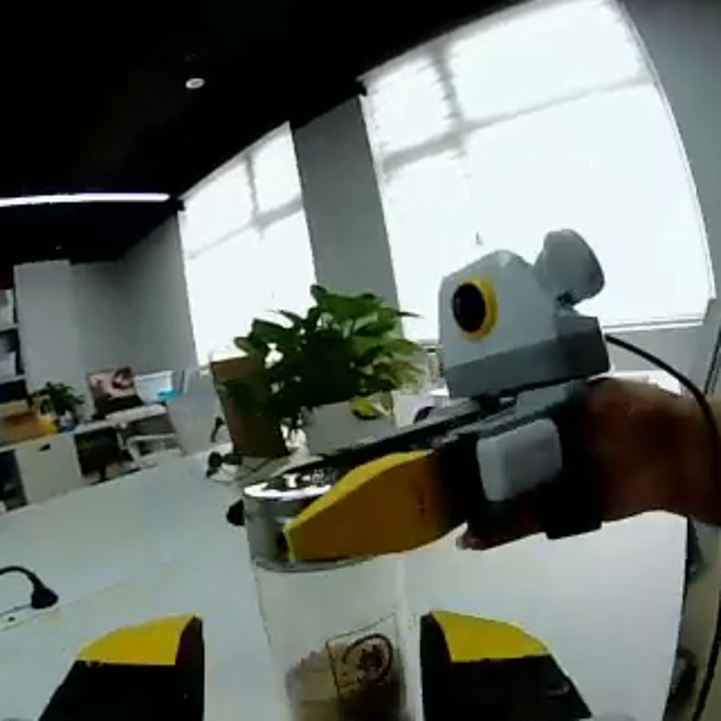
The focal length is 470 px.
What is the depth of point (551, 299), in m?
0.183
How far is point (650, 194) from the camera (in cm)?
158.5
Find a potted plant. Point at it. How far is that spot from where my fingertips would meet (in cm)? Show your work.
Where the fingertips would meet: at (306, 594), depth ≈ 12.4 cm
Potted plant: at (333, 360), depth ≈ 93.0 cm
Ahead = object depth - fingertip depth = 93.0 - 12.4 = 80.6 cm
Right of the fingertips ≈ 3.8 cm
Down from the fingertips ≈ -15.3 cm
Distance = √(ahead² + right² + down²) = √(80.6² + 3.8² + (-15.3)²) = 82.1 cm
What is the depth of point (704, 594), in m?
1.003
